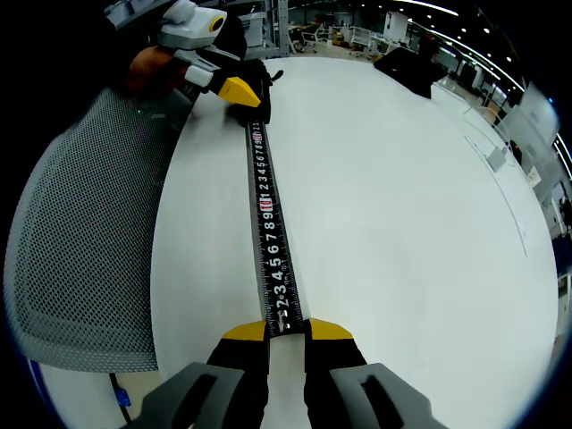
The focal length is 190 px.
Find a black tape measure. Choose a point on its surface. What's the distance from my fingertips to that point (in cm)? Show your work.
Where the fingertips would meet: pixel (293, 312), depth ≈ 12.5 cm
Black tape measure: pixel (274, 270), depth ≈ 12.9 cm
Forward = object depth - fingertip depth = 12.9 - 12.5 = 0.4 cm
Right of the fingertips ≈ -1.3 cm
Down from the fingertips ≈ -3.1 cm
Total distance = √(forward² + right² + down²) = √(0.4² + (-1.3)² + (-3.1)²) = 3.4 cm
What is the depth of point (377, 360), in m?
0.11
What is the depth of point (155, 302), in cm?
12.6
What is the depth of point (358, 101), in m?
0.26
